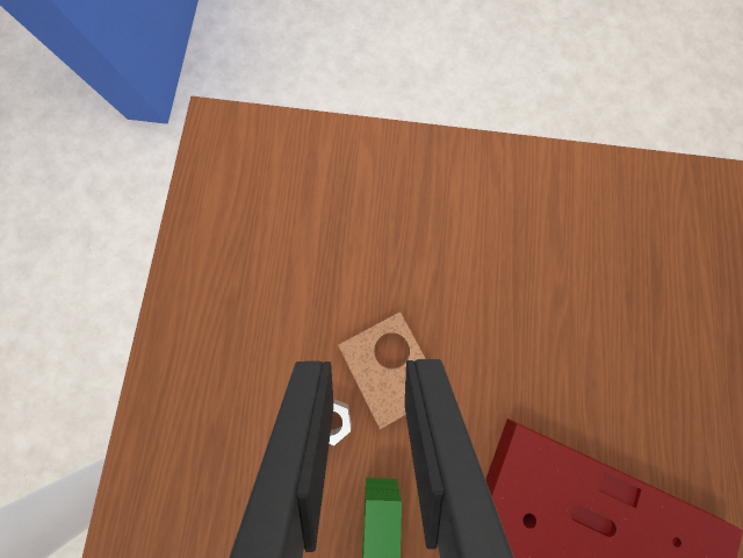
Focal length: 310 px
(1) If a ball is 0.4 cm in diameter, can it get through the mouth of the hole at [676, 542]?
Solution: yes
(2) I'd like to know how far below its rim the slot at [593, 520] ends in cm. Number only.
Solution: 0.5
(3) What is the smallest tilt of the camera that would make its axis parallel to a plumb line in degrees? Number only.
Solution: 10
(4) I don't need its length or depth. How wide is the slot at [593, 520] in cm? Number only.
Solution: 1.3
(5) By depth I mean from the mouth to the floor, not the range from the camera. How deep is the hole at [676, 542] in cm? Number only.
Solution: 0.4
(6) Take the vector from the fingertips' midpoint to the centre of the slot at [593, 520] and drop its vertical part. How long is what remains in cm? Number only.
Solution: 24.1
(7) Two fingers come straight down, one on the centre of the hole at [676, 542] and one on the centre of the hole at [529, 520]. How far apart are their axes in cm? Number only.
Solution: 12.6
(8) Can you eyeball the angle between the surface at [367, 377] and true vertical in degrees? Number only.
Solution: 90
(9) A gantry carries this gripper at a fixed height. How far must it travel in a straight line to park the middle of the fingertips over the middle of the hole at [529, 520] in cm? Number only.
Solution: 19.9
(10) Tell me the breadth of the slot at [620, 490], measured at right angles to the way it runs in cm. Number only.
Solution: 1.6
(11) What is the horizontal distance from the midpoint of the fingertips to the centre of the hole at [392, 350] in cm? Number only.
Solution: 2.6
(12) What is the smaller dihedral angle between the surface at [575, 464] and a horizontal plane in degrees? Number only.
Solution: 0
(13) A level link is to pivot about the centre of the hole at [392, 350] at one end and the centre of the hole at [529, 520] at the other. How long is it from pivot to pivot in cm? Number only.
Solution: 18.0
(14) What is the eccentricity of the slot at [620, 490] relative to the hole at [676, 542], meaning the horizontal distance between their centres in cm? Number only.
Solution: 5.9
